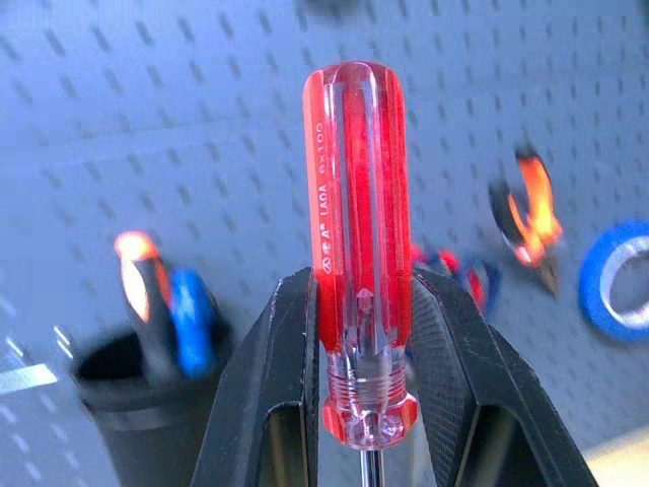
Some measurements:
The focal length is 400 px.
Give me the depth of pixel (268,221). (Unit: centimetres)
Along the camera's viewing axis, pixel (268,221) is 30.2 centimetres out.
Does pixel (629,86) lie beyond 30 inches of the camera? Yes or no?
No
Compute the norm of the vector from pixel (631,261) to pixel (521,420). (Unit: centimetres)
The direct distance between pixel (631,261) and pixel (521,420) works out to 43.6 centimetres.
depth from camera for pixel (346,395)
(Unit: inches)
Looking through the camera, pixel (346,395) is about 3.8 inches away.
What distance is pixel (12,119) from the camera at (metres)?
The distance from the camera to pixel (12,119) is 0.249 metres.
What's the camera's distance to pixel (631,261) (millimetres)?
Measured from the camera, pixel (631,261) is 394 millimetres away.
